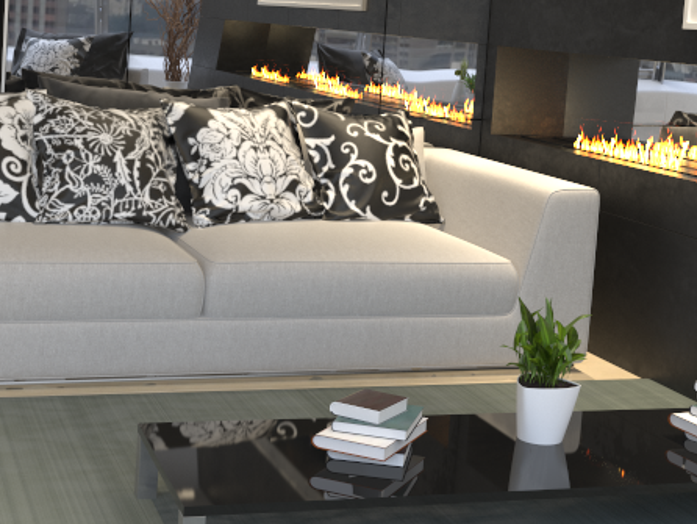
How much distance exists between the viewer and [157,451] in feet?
11.0

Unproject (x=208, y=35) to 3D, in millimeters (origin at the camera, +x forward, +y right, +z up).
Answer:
(5840, -595, 963)

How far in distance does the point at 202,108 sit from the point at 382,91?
1147mm

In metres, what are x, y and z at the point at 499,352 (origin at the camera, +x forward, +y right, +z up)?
(5.01, 0.54, -0.32)

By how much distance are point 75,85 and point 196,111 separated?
50cm

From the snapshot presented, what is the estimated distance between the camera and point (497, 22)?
6202mm

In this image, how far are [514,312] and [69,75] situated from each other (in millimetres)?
2094

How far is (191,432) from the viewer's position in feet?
11.5

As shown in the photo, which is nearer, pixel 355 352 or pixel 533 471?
pixel 533 471

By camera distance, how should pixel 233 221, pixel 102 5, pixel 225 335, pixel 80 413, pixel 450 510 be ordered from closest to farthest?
pixel 450 510, pixel 80 413, pixel 225 335, pixel 233 221, pixel 102 5

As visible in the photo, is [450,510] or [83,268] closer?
[450,510]

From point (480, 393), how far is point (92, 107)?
1.76 m

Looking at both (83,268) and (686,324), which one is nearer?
(83,268)

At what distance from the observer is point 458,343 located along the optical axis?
4.95 m

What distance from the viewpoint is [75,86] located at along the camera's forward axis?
5342 millimetres

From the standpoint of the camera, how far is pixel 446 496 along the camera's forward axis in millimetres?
3185

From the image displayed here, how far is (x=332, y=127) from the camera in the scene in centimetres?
550

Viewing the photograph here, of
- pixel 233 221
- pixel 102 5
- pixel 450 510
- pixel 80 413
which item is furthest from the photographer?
pixel 102 5

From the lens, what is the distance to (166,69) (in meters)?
5.81

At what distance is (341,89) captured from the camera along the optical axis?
610cm

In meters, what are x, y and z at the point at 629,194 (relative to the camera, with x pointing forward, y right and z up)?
(5.20, 1.05, 0.25)

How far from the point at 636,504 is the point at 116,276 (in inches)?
70.1

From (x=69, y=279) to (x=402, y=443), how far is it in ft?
4.93
